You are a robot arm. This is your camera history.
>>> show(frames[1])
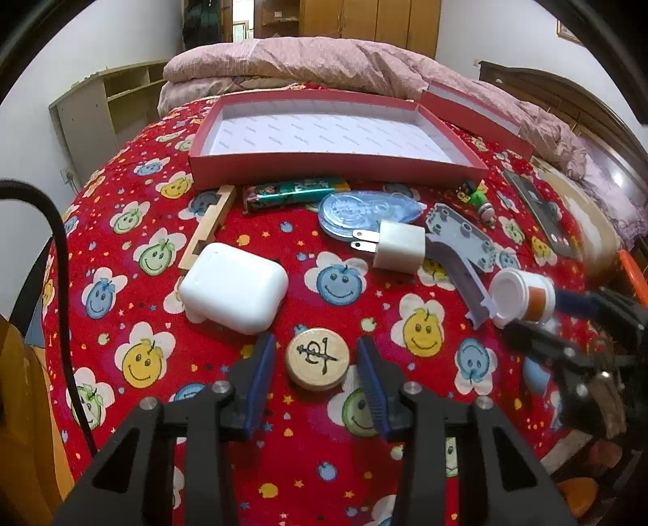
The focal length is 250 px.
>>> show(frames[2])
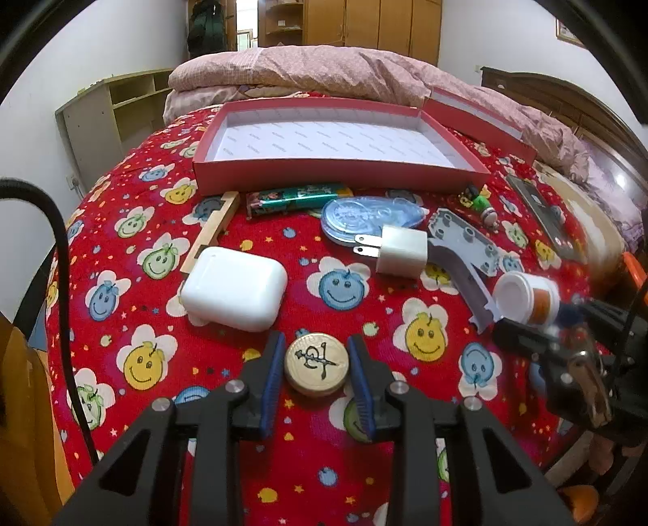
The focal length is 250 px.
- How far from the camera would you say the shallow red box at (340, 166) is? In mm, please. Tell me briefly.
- 175 mm.
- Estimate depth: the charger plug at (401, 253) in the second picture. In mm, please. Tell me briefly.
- I'd estimate 134 mm.
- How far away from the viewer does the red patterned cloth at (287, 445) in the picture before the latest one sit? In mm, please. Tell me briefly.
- 96 mm from the camera.
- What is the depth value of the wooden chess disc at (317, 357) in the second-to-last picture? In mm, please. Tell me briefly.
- I'd estimate 111 mm.
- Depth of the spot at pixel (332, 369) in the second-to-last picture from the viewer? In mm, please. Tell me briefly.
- I'd estimate 108 mm.
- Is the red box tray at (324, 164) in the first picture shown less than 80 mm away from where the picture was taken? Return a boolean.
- false
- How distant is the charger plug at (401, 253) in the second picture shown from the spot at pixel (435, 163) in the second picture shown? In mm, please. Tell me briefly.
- roughly 190 mm
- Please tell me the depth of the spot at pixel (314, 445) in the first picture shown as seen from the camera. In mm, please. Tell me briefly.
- Somewhere near 97 mm.
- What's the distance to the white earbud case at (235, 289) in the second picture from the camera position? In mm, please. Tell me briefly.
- About 121 mm.
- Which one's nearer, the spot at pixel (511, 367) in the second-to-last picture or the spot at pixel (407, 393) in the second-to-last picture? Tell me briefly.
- Going with the spot at pixel (407, 393) in the second-to-last picture.
